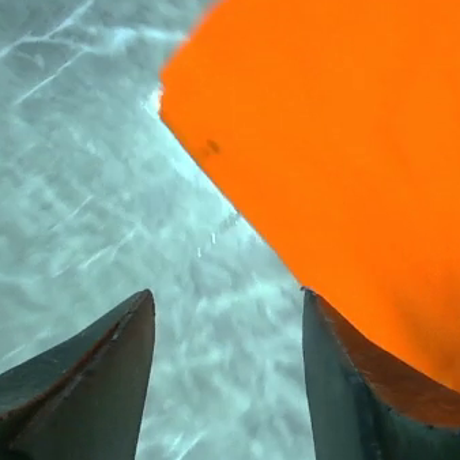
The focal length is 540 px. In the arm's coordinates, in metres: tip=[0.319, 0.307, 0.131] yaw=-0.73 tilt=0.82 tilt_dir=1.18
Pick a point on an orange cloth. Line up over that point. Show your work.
Orange cloth: pixel (426, 100)
Where the gripper would land: (306, 259)
Offset right in the image ≈ 0.048 m
Offset up in the image ≈ 0.065 m
Image right, in the arm's axes = (cos(yaw), sin(yaw)) = (cos(-0.73), sin(-0.73)) = (0.745, -0.667)
Image up, in the arm's axes = (-sin(yaw), cos(yaw)) = (0.667, 0.745)
Move = offset right * image right + offset up * image up = 0.048 * (0.745, -0.667) + 0.065 * (0.667, 0.745) = (0.079, 0.016) m
Goal = tip + move = (0.319, 0.307) + (0.079, 0.016) = (0.398, 0.323) m
Length of the move = sqrt(0.079^2 + 0.016^2) = 0.081 m
Lined up before the move (within 0.02 m)? 0.081 >= 0.02, so no
